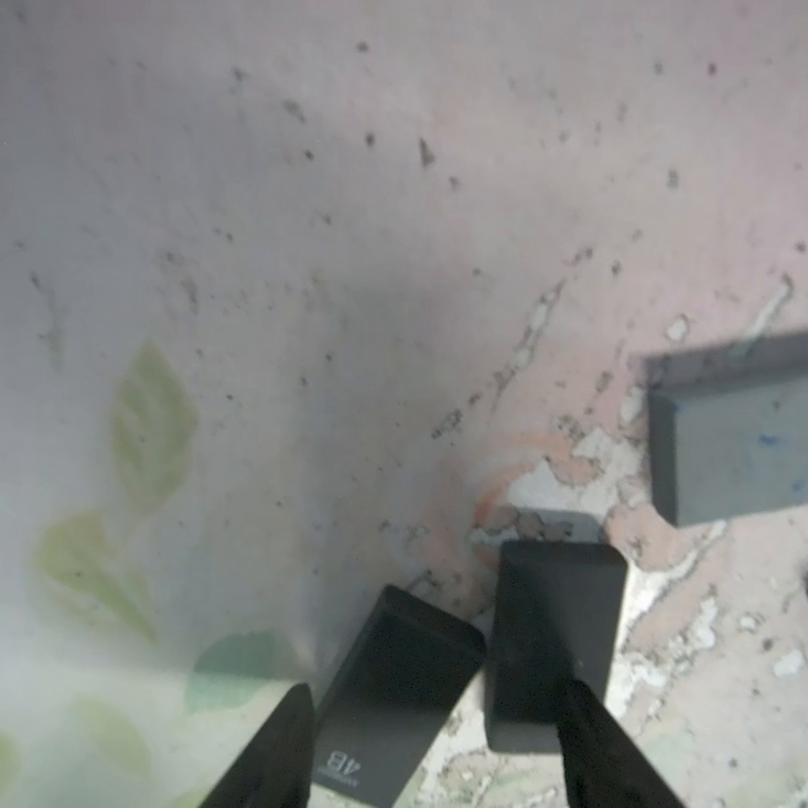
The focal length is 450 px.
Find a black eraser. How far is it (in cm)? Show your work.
Position in the image: (413, 660)
Edge pixels: (338, 673), (440, 730)
Size in the image = sqrt((440 - 338)**2 + (730 - 673)**2) = 117 px
Actual size ~ 2.5 cm
Distance = focal length * actual size / size in the image = 450 * 2.5 / 117 = 9.6 cm
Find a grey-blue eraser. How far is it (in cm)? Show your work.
Position in the image: (790, 435)
Edge pixels: (773, 370), (797, 504)
Size in the image = sqrt((797 - 773)**2 + (504 - 370)**2) = 136 px
Actual size ~ 2.4 cm
Distance = focal length * actual size / size in the image = 450 * 2.4 / 136 = 7.9 cm
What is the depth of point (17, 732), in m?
0.101
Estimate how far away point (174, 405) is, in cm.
8.4
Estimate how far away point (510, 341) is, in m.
0.084
